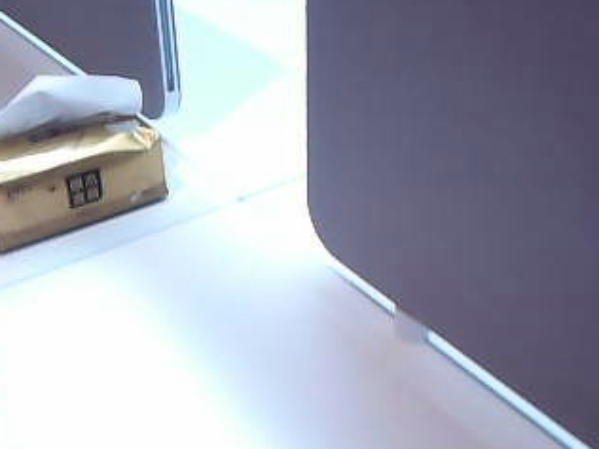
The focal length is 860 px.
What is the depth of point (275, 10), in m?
1.05
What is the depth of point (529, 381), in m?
0.46
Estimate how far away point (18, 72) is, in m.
0.88
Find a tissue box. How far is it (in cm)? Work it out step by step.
Pixel: (42, 182)
Opposite edges: (50, 127), (64, 230)
Size in pixels = sqrt((64 - 50)^2 + (230 - 127)^2) = 104 px
Actual size ≈ 7.6 cm
Depth = focal length * actual size / size in pixels = 860 * 7.6 / 104 = 62.8 cm
